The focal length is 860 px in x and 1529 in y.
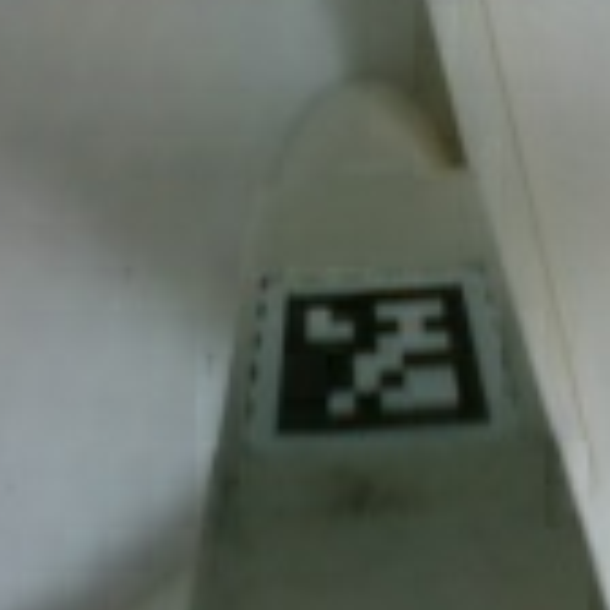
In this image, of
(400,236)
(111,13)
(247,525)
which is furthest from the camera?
(111,13)

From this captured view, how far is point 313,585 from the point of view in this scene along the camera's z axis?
0.067m

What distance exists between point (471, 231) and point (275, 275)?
26 mm

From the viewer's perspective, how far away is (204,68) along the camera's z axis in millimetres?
144

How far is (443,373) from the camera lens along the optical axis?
3.42 inches

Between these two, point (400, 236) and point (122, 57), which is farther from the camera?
point (122, 57)

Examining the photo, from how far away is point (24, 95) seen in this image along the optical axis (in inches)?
5.72

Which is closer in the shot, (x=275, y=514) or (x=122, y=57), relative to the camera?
(x=275, y=514)

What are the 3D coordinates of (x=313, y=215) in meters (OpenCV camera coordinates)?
(0.001, -0.006, 0.109)

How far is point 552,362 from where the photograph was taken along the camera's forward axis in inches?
4.86

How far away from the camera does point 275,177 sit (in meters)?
0.147

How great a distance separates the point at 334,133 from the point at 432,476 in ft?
0.215

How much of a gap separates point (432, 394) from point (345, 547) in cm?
1.8

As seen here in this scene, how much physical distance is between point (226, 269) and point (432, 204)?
47 millimetres

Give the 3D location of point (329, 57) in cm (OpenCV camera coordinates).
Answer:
(0.4, -2.3, 14.3)

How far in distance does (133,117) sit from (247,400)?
0.224 feet

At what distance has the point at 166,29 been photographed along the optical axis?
14.2 cm

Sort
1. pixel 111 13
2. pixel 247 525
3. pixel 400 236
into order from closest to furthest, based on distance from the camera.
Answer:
pixel 247 525 → pixel 400 236 → pixel 111 13

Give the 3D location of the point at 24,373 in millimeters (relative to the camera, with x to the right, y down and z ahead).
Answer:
(-50, 7, 155)

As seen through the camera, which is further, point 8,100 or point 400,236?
point 8,100

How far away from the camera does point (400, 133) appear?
0.130 metres

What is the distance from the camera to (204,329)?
0.502 ft
